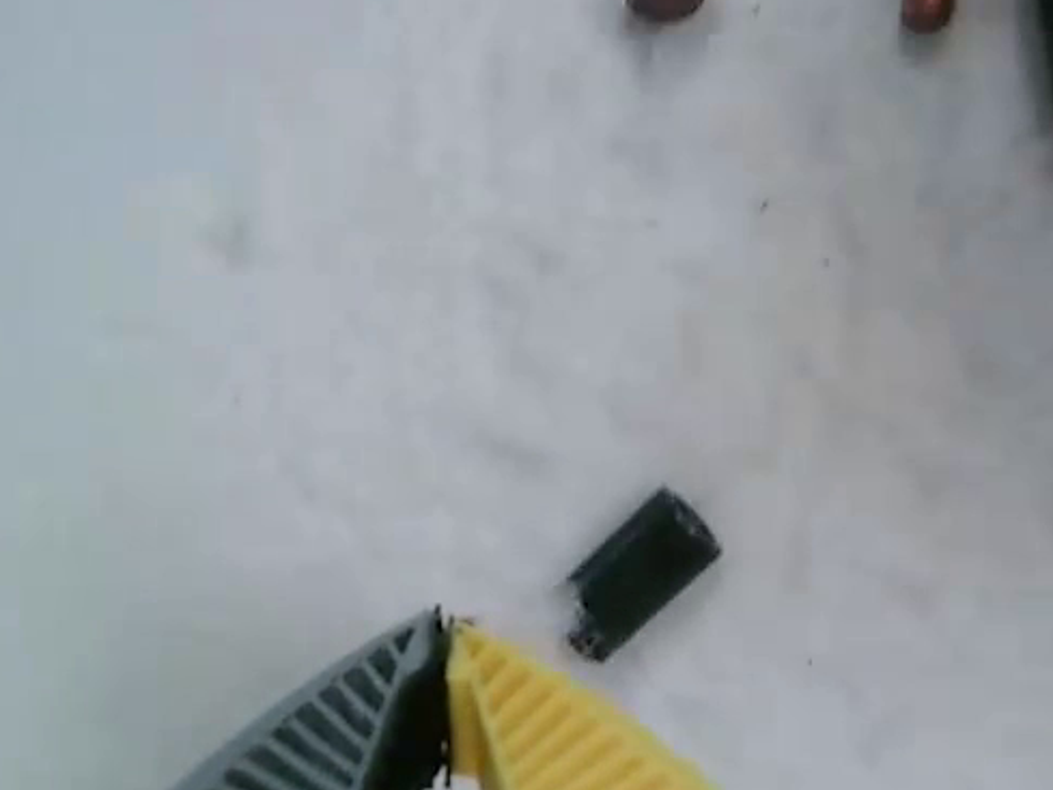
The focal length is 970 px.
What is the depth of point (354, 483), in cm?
21.8
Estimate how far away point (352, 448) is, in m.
0.218
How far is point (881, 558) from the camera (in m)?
0.187
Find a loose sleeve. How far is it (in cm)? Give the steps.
Location: (642, 571)
Opposite edges: (569, 636), (697, 515)
Apparent span = √((697 - 569)² + (636 - 515)²) = 176 px
True span ≈ 3.5 cm
Depth = focal length · true span / apparent span = 970 · 3.5 / 176 = 19.3 cm
